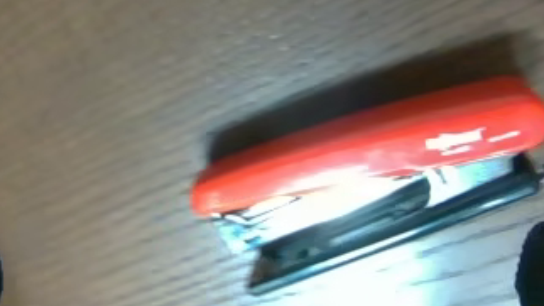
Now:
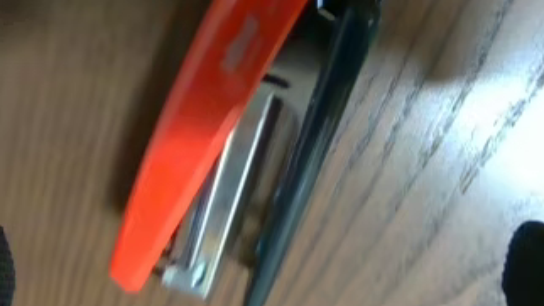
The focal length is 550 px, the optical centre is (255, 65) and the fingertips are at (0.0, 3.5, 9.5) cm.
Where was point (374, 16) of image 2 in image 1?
[533, 189]
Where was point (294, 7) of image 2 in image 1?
[514, 146]
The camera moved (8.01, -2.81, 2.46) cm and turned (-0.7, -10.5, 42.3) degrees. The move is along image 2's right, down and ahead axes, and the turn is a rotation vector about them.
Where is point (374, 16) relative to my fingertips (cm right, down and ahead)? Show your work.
In image 1: (533, 189)
Lens distortion: small
With the camera's turn undone = (533, 189) rotated by (0.7, 10.5, -42.3) degrees = (677, -88)
Parallax in x = 677 − 374 = 303 px
Pixels from centre = 677 − 255 = 422 px
Depth = (focal length × move right − pixels from centre × move ahead) / parallax = (550 × 8.01 − 422 × 2.46) / 303 = (4405.5 − 1038.12) / 303 = 3367.38 / 303 = 11.1 cm
Right of the camera = (x − centre x) × depth / focal length = (374 − 255) × 11.1 / 550 = 2.4 cm
Down from the camera = (y − centre y) × depth / focal length = (16 − 65) × 11.1 / 550 = -1.0 cm
From the fingertips = (right, down, depth) − fingertips = (2.4, -1.0, 11.1) − (0.0, 3.5, 9.5) = (2.4, -4.5, 1.6) cm
Would the fingertips close on that exact spot? no
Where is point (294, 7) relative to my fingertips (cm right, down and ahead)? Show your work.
In image 1: (514, 146)
Lens distortion: small
With the camera's turn undone = (514, 146) rotated by (0.7, 10.5, -42.3) degrees = (624, -108)
Parallax in x = 624 − 294 = 330 px
Pixels from centre = 624 − 255 = 369 px
Depth = (focal length × move right − pixels from centre × move ahead) / parallax = (550 × 8.01 − 369 × 2.46) / 330 = (4405.5 − 907.74) / 330 = 3497.76 / 330 = 10.6 cm
Right of the camera = (x − centre x) × depth / focal length = (294 − 255) × 10.6 / 550 = 0.8 cm
Down from the camera = (y − centre y) × depth / focal length = (7 − 65) × 10.6 / 550 = -1.1 cm
From the fingertips = (right, down, depth) − fingertips = (0.8, -1.1, 10.6) − (0.0, 3.5, 9.5) = (0.8, -4.6, 1.1) cm
Would the fingertips close on that exact spot? no
